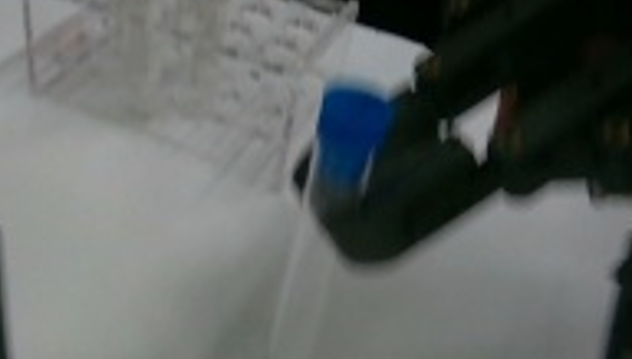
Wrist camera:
Can you estimate how far pixel (159, 189) is from pixel (571, 331)? Answer in cm. Reply in plain English.
The vector from pixel (571, 331) to pixel (159, 189) has a length of 20.5 cm.
Along the viewing direction, how far away is pixel (159, 189)? Answer in cm. Reply in plain English.
Relative to the camera, pixel (159, 189) sits at a depth of 35.2 cm.
What is the distance between the camera and pixel (159, 261)? Answer in cm. Reply in plain English.
Judging by eye, pixel (159, 261) is 31.5 cm from the camera.
What's the distance from my viewpoint to pixel (360, 324)? Answer in cm. Reply in plain English.
Measured from the camera, pixel (360, 324) is 31.0 cm away.
What's the distance to pixel (571, 331) from the camera position? Answer in cm. Reply in plain English.
Pixel (571, 331) has a depth from the camera of 33.2 cm.
Give the depth of pixel (212, 47) relative to the camera. Answer in cm. Reply in plain English.
The scene depth at pixel (212, 47) is 34.1 cm.
Is pixel (159, 199) less than 44 cm away from where the picture was taken? True or false?
true
Please report the distance between the lens and pixel (100, 176). Answer in cm. Reply in plain English.
The camera sees pixel (100, 176) at a depth of 35.1 cm.
